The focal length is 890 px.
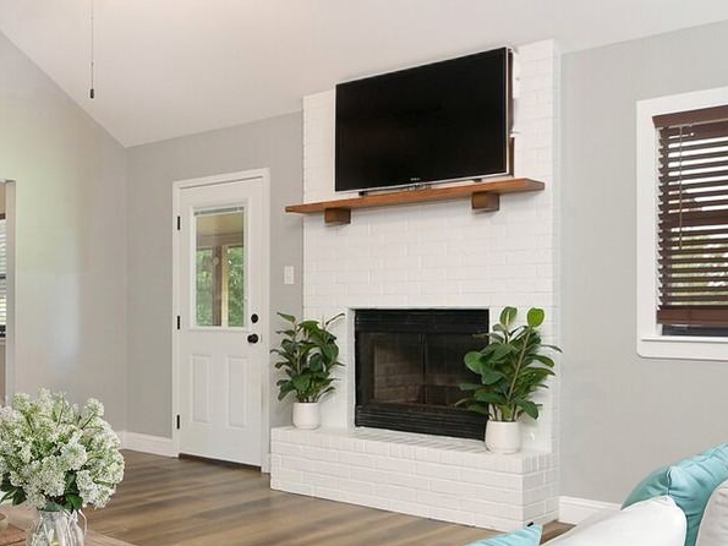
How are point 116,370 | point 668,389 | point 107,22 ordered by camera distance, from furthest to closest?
point 116,370 → point 107,22 → point 668,389

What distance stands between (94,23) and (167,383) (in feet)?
9.19

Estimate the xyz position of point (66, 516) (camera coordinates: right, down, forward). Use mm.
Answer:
(-829, 680, 2362)

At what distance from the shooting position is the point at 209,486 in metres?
5.79

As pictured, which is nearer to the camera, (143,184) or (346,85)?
(346,85)

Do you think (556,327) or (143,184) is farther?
(143,184)

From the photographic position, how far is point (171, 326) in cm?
694

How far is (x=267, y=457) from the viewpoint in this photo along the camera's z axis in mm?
6375

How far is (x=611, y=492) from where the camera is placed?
5.18 m

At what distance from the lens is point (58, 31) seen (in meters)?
6.20

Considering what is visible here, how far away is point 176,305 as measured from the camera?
6919 millimetres

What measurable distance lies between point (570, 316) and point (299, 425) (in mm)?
1813

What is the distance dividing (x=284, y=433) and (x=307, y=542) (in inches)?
54.6

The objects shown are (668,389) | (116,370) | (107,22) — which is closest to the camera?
(668,389)

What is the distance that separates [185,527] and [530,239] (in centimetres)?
248

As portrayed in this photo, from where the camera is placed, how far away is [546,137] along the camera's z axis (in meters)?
5.26

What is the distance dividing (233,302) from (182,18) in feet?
6.88

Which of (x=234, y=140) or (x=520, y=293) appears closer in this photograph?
(x=520, y=293)

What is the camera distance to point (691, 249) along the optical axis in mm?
5014

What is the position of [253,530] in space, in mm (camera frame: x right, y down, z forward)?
(-600, 1362, 4682)

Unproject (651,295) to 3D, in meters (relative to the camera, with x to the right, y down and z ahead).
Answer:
(1.40, 0.12, 5.08)

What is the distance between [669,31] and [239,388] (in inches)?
138

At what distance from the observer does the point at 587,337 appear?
5267 millimetres
